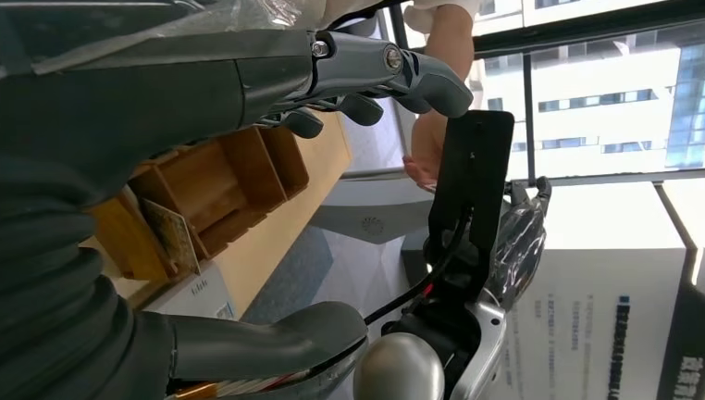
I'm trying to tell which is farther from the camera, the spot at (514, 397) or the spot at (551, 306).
The spot at (514, 397)
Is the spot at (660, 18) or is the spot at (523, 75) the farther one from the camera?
The spot at (523, 75)
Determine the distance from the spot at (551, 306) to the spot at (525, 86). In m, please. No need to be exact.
Approximately 1.6 m
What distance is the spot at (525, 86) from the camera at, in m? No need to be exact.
Approximately 2.9 m
